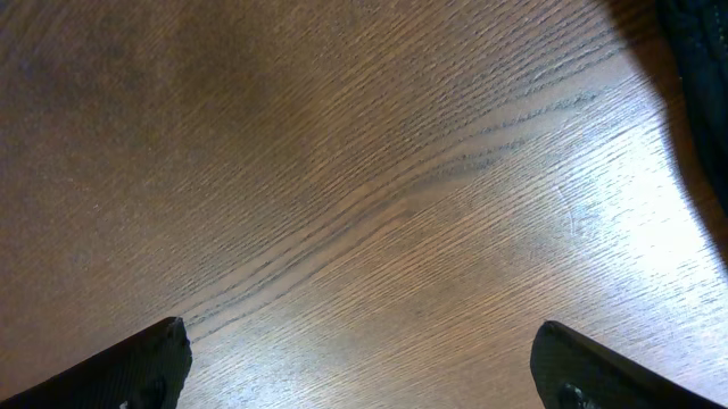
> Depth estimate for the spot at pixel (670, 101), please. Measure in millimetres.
162
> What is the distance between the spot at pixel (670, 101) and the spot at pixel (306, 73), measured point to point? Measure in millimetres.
163
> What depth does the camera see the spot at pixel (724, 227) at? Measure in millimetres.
181
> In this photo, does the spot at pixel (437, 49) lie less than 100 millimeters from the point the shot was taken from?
No
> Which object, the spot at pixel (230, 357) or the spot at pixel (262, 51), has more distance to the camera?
spot at pixel (230, 357)
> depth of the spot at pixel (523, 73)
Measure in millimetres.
163
